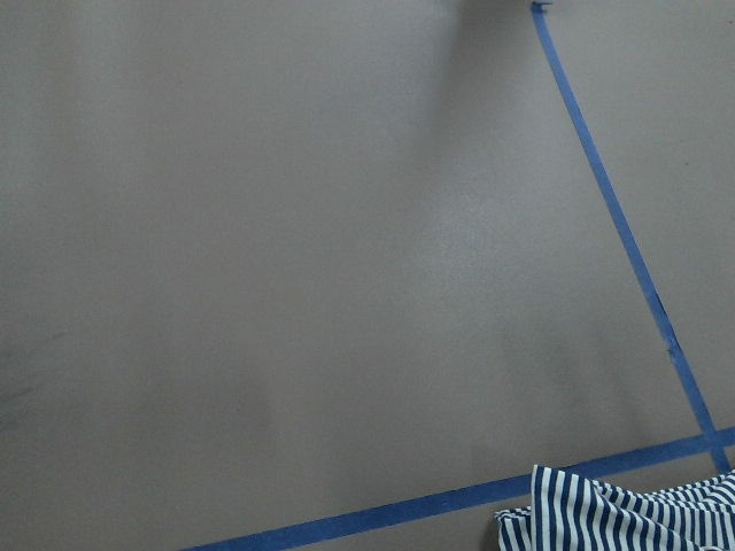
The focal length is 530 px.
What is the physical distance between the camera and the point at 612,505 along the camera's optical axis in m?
0.278

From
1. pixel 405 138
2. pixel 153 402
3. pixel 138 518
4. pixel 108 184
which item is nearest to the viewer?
pixel 138 518

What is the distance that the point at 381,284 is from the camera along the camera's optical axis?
1.053 feet

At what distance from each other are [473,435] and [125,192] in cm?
24.8

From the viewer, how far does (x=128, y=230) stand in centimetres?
31.2

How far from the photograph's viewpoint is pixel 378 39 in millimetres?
396

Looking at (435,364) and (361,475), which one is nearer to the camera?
(361,475)

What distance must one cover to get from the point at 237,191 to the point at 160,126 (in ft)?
0.223

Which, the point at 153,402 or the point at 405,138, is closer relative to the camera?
the point at 153,402

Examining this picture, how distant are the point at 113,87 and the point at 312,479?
0.276 metres

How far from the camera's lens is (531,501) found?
0.284m

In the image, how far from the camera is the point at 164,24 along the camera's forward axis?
374 millimetres

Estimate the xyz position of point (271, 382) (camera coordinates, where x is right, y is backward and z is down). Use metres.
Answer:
(-0.052, -0.290, 0.057)

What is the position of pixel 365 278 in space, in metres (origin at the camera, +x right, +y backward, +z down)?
(-0.001, -0.321, 0.000)

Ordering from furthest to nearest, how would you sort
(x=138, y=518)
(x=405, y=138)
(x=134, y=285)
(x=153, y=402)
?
(x=405, y=138), (x=134, y=285), (x=153, y=402), (x=138, y=518)

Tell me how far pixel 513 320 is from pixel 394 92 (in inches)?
7.13

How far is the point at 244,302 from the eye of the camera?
30.5cm

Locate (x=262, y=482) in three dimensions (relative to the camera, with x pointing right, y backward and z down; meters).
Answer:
(-0.053, -0.270, 0.103)

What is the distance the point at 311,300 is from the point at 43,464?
15.7 centimetres

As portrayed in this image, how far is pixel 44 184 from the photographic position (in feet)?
1.035

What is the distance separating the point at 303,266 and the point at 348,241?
0.032 m

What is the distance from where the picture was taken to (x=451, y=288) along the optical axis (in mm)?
326

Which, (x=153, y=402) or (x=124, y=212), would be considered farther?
(x=124, y=212)
